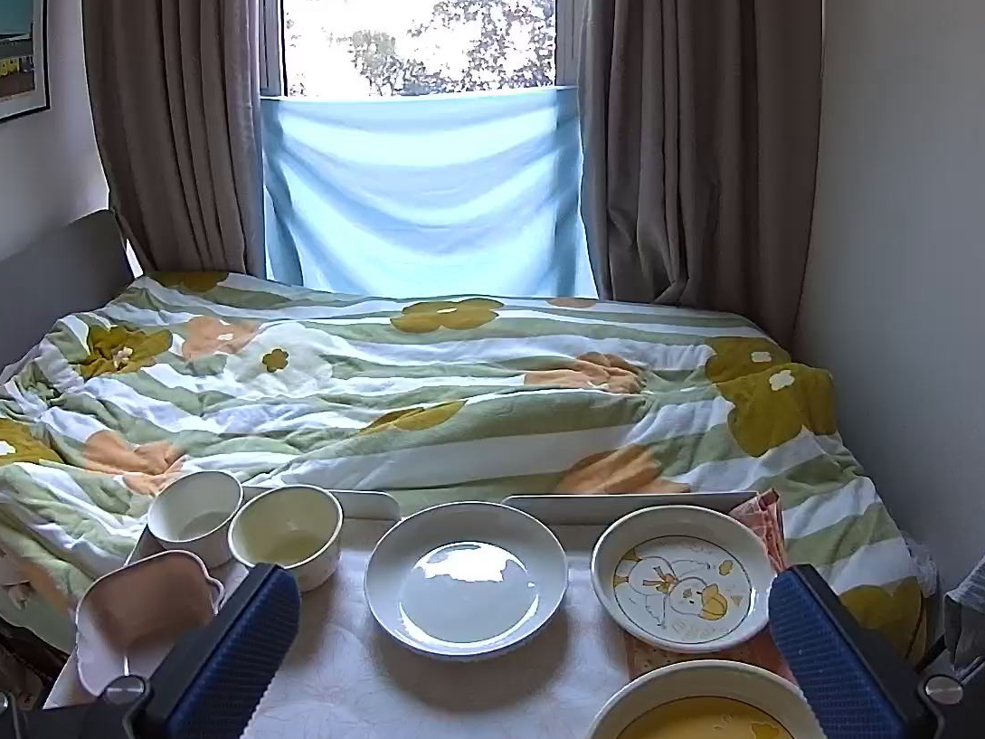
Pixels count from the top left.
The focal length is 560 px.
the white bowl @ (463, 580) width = 0.183 m.
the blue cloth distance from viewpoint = 1.547 m.
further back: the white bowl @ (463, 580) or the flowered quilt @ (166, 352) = The flowered quilt.
